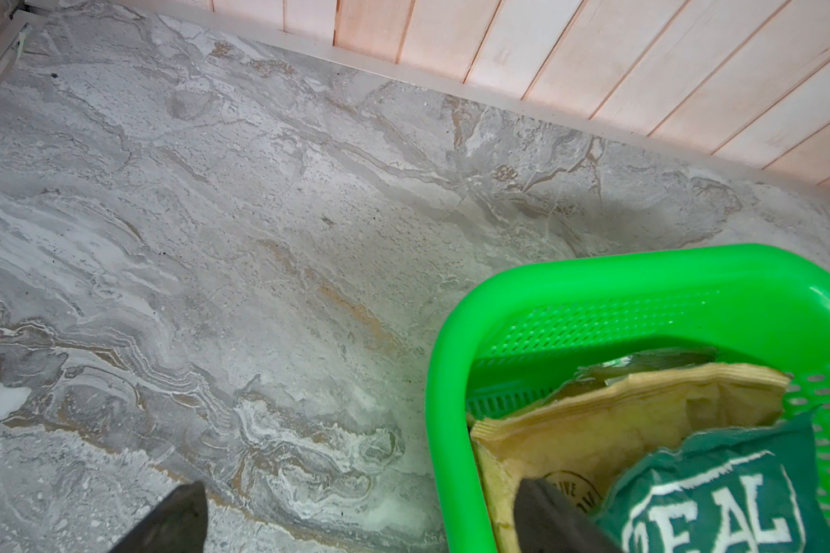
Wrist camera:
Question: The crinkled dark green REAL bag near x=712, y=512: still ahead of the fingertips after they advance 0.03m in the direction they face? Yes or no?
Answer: Yes.

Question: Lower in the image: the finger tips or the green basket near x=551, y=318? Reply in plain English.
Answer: The finger tips are lower in the image.

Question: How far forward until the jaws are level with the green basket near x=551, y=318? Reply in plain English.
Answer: 0.105m forward.

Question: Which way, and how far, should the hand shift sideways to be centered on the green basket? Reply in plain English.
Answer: Around 0.100m right.

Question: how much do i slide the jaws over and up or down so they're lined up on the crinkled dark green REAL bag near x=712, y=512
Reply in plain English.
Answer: I'd say 0.166m right and 0.083m down.

